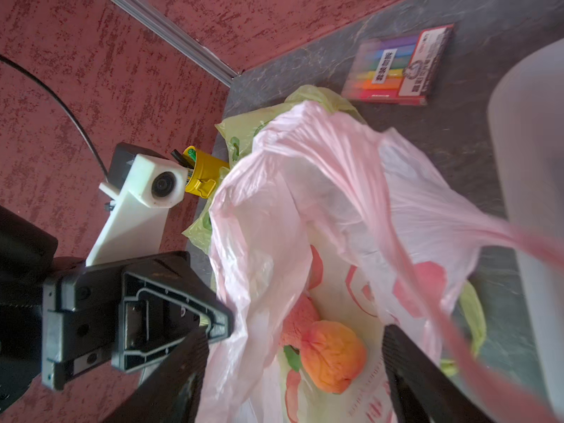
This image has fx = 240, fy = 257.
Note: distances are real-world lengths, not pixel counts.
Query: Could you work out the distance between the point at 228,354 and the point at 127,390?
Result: ~76.1 cm
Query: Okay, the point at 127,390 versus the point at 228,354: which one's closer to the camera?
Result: the point at 228,354
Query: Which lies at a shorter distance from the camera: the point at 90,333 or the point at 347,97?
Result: the point at 90,333
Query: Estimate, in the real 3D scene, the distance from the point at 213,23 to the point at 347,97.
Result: ~41.0 cm
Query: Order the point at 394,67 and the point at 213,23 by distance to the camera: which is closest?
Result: the point at 394,67
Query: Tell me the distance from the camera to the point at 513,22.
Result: ~25.3 cm
